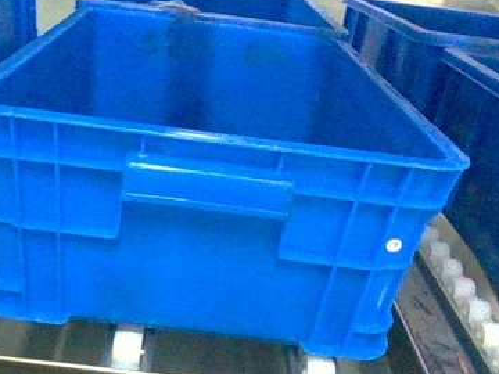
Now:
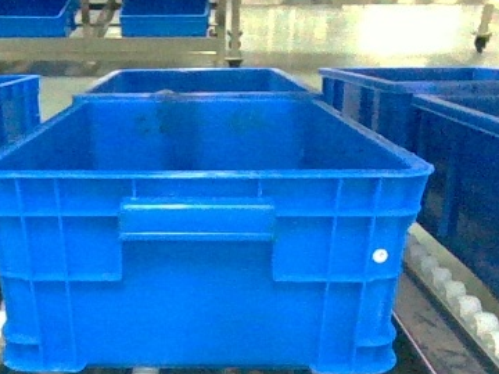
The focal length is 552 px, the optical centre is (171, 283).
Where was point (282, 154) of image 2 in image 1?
[294, 94]
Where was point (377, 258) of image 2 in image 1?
[390, 247]
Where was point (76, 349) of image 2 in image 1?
[61, 301]
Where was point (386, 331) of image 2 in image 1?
[383, 320]
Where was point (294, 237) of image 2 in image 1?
[308, 217]
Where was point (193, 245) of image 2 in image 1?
[199, 212]
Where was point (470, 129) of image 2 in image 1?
out of view
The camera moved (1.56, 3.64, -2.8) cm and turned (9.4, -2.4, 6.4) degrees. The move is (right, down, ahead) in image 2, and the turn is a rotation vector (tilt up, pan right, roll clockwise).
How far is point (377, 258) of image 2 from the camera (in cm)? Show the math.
In image 1: (390, 247)
Lens distortion: small
Without the rotation = (390, 247) rotated by (-9.4, 2.4, -6.4) degrees = (417, 312)
Shift in y = 312 - 258 = 54 px
Pixels from centre = 312 - 283 = 29 px
Depth = (focal length × move down - pixels from centre × move ahead) / shift = (552 × 3.64 - 29 × (-2.8)) / 54 = (2009.28 - (-81.2)) / 54 = 2090.48 / 54 = 38.7 cm
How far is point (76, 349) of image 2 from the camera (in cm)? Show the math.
In image 1: (61, 301)
Lens distortion: small
Without the rotation = (61, 301) rotated by (-9.4, 2.4, -6.4) degrees = (91, 403)
Shift in y = 403 - 349 = 54 px
Pixels from centre = 403 - 283 = 120 px
Depth = (focal length × move down - pixels from centre × move ahead) / shift = (552 × 3.64 - 120 × (-2.8)) / 54 = (2009.28 - (-336)) / 54 = 2345.28 / 54 = 43.4 cm
